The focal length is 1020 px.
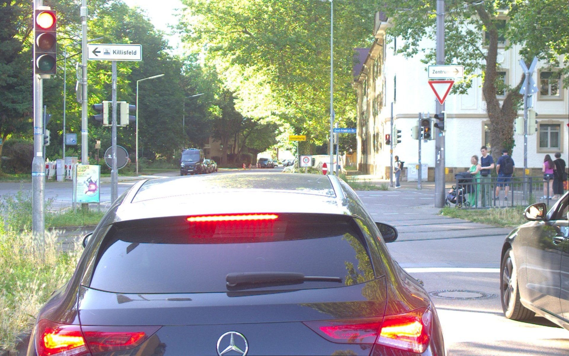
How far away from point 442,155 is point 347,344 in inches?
2188

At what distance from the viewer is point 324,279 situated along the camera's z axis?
3.82 metres

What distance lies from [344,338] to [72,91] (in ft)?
211

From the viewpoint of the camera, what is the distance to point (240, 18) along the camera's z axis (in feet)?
221

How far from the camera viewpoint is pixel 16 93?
2326 inches

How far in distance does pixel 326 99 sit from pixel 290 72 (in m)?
3.13

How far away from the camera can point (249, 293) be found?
375 cm

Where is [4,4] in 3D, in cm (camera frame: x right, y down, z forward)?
(-1699, -1031, 6212)

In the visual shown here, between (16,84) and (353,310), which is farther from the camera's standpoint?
(16,84)

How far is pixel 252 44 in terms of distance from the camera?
6207cm

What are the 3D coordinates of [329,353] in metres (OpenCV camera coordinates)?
(0.17, 0.63, 3.59)

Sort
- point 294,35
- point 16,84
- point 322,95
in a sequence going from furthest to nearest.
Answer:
point 322,95 → point 294,35 → point 16,84

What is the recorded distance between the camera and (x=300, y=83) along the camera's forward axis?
63.0 meters

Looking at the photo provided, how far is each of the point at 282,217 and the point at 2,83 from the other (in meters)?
56.4

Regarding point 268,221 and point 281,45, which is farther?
point 281,45

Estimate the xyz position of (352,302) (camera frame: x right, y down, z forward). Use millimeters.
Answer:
(257, 468, 3736)

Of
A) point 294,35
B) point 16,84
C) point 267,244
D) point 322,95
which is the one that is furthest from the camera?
point 322,95

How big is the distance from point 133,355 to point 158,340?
0.10 meters

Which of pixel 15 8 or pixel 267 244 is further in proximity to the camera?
pixel 15 8

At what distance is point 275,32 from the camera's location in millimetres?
63794

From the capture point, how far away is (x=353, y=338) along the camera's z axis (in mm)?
3655

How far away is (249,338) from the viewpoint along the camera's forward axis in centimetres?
359

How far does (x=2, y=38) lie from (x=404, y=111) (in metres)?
25.0
